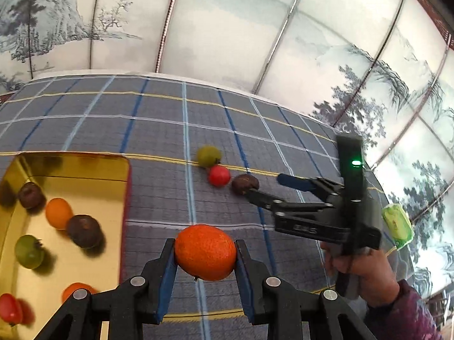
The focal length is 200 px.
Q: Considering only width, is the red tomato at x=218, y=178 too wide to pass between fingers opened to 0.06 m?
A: No.
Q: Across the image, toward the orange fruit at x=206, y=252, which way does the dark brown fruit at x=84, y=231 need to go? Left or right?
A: right
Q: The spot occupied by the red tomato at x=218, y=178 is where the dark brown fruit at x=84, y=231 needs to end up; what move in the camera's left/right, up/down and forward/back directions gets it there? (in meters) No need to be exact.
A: right: 0.14, up: 0.06, forward: 0.10
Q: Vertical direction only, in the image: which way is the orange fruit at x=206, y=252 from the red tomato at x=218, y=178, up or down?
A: down
